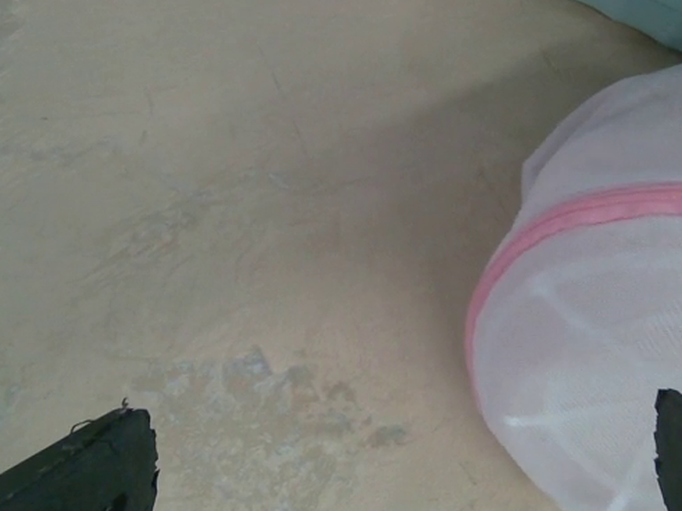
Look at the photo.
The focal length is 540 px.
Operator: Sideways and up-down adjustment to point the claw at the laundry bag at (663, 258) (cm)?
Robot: right: 7.0, up: 0.5
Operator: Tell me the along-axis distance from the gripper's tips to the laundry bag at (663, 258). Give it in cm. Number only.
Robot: 5.7
